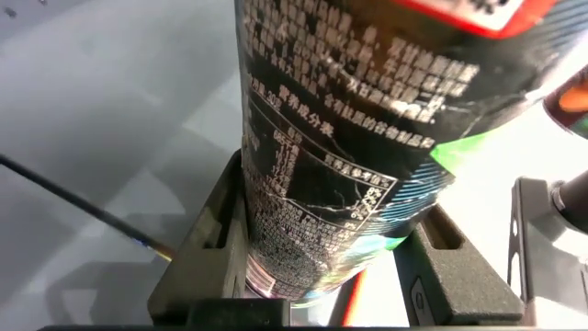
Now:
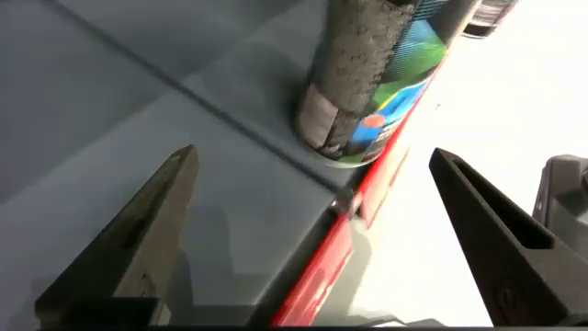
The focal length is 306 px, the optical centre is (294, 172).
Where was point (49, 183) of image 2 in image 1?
out of view
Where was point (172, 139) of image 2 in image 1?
[96, 302]
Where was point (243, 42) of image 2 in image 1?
[185, 128]
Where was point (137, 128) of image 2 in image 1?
[43, 294]
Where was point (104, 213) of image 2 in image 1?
out of view
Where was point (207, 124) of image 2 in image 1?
[145, 265]
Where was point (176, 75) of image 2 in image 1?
[99, 194]
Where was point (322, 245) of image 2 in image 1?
out of view
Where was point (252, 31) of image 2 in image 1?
[195, 110]
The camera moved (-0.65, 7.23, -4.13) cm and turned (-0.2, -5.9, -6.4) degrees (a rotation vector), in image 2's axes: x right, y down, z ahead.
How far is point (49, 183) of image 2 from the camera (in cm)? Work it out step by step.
Same point in image 1: out of view, so can't triangulate
Estimated depth: about 16.8 cm
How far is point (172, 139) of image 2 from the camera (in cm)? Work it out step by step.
Same point in image 1: (96, 302)
Lens distortion: small
With the camera's turn undone = (96, 302) rotated by (0.2, 5.9, 6.4) degrees = (126, 273)
Shift in y = 273 - 139 = 134 px
Pixels from centre = 273 - 172 = 101 px
Depth = (focal length * move down - pixels from centre * move ahead) / shift = (306 * 7.23 - 101 * (-4.13)) / 134 = (2212.38 - (-417.13)) / 134 = 2629.51 / 134 = 19.6 cm
